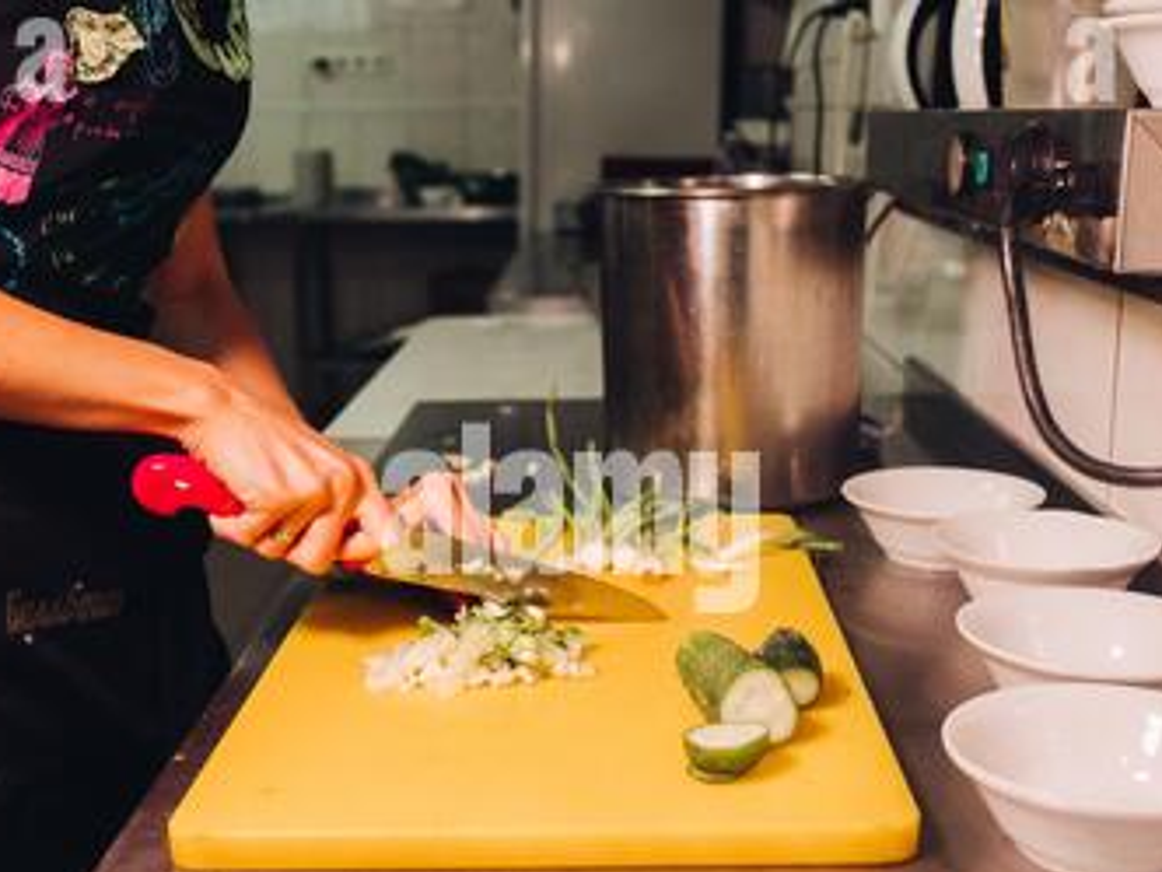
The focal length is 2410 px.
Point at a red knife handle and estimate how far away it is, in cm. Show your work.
Pixel: (197, 492)
Edges: (134, 471), (365, 565)
Apparent size = sqrt((365 - 134)^2 + (565 - 471)^2) = 249 px
Real size: about 13.9 cm
Depth = focal length * real size / apparent size = 2410 * 13.9 / 249 = 134.5 cm
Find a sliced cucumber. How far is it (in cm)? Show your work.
Pixel: (736, 684)
Edges: (680, 649), (792, 726)
Apparent size = sqrt((792 - 680)^2 + (726 - 649)^2) = 136 px
Real size: about 6.9 cm
Depth = focal length * real size / apparent size = 2410 * 6.9 / 136 = 122.3 cm
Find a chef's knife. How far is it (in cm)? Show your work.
Pixel: (505, 583)
Edges: (134, 478), (659, 618)
Apparent size = sqrt((659 - 134)^2 + (618 - 478)^2) = 543 px
Real size: about 30.3 cm
Depth = focal length * real size / apparent size = 2410 * 30.3 / 543 = 134.5 cm
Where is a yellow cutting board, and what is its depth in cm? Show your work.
Pixel: (544, 758)
Edges: (208, 765), (887, 744)
Apparent size = sqrt((887 - 208)^2 + (765 - 744)^2) = 679 px
Real size: about 33.7 cm
Depth = focal length * real size / apparent size = 2410 * 33.7 / 679 = 119.6 cm
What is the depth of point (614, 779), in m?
1.197
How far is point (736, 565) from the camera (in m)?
1.521
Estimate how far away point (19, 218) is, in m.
1.384
